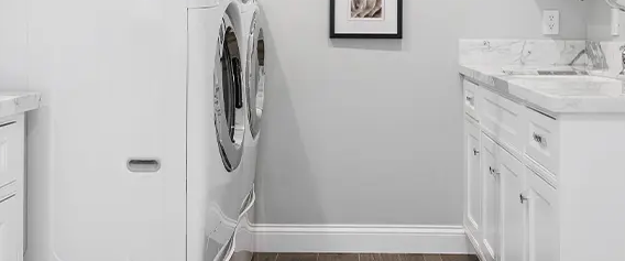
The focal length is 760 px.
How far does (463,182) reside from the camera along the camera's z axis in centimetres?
353

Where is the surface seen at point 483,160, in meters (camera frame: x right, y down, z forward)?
(0.69, 0.12, 3.02)

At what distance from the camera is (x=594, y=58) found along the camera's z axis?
10.8ft

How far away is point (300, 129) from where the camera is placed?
3.56 meters

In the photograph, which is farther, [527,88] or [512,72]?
[512,72]

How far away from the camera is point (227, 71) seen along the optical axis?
2497 millimetres

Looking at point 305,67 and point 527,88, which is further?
point 305,67

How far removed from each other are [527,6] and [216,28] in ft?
6.01

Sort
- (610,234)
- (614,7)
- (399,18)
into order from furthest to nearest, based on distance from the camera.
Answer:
1. (399,18)
2. (614,7)
3. (610,234)

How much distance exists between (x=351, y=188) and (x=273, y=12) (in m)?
0.90

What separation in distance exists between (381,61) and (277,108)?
0.53 metres

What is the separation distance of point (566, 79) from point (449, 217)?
3.67 ft

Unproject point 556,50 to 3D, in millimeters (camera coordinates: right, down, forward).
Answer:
(1129, -372, 3453)

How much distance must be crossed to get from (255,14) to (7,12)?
116cm

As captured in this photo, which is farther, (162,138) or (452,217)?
(452,217)

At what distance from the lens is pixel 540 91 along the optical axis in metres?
2.02

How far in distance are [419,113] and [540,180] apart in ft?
4.97

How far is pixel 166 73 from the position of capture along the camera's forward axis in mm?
1990

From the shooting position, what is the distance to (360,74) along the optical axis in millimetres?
3536

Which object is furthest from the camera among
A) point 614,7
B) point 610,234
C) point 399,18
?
point 399,18

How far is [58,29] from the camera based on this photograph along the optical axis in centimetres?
199

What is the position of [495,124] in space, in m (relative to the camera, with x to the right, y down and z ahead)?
(0.66, -0.02, 2.70)

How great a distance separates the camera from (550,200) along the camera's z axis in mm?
1942
